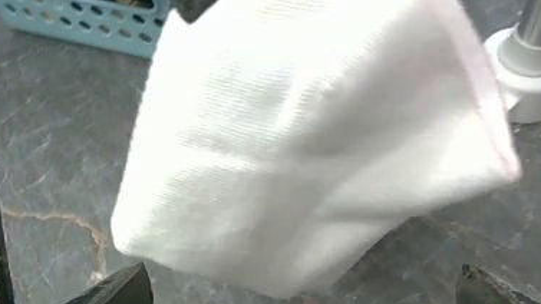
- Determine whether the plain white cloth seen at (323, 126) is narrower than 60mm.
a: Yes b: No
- b
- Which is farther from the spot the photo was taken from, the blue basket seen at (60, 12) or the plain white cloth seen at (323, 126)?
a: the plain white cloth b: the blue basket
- b
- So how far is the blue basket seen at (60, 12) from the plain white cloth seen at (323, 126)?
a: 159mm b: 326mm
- b
